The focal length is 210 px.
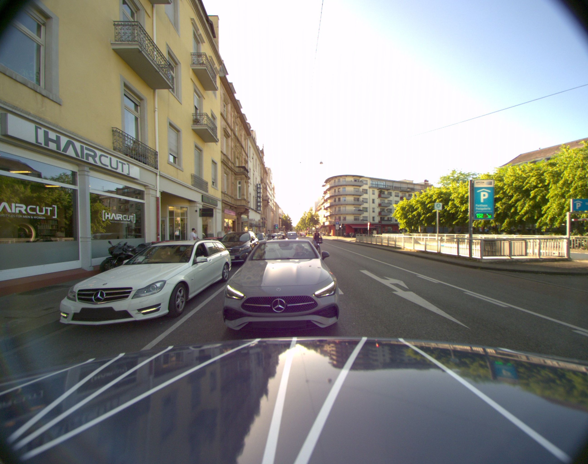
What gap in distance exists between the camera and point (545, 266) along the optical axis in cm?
879

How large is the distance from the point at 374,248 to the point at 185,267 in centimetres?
1758

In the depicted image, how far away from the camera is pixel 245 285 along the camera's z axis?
3295 mm

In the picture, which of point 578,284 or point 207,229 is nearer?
point 578,284

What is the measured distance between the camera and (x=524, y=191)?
17.6 metres

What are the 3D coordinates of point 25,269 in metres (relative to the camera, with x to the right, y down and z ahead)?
(-6.97, 0.91, 5.35)

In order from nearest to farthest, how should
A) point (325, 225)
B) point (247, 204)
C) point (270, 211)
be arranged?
point (247, 204) → point (270, 211) → point (325, 225)

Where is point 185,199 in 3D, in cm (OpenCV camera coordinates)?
(-680, -218, 1286)

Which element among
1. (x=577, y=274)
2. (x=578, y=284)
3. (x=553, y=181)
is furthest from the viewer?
(x=553, y=181)

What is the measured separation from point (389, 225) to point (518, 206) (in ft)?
168

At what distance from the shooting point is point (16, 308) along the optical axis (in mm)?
4419

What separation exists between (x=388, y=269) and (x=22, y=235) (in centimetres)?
1514

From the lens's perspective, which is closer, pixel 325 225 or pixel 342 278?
pixel 342 278

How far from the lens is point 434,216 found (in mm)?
28387

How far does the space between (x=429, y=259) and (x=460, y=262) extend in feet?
4.89

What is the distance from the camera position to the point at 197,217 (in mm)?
14357

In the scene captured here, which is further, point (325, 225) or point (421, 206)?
point (325, 225)

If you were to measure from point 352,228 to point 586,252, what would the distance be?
50.2 metres

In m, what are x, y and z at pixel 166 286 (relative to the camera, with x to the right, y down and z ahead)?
(-2.36, 0.96, 3.78)

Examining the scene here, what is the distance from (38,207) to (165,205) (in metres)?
5.23

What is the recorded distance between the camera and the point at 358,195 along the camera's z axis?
6217 cm

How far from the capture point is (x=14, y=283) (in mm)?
5130

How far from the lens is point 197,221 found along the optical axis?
1437cm
